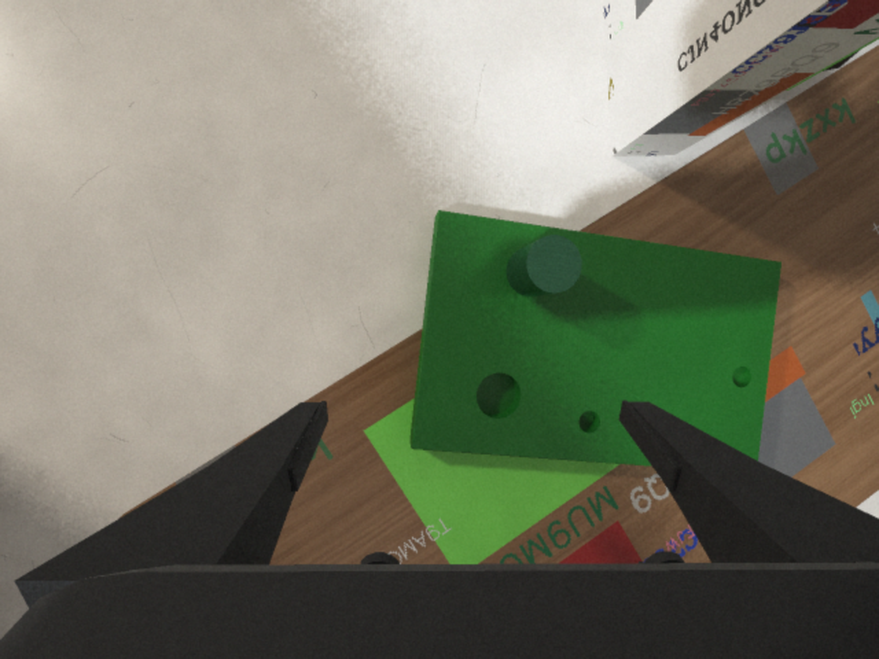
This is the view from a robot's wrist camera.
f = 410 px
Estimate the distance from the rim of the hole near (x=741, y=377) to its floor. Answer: 0.004 metres
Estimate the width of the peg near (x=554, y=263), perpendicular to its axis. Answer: 0.024 metres
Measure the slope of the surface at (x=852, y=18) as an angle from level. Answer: 90 degrees
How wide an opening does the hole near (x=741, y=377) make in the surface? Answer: 0.011 metres
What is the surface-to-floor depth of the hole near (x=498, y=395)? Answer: 0.009 metres
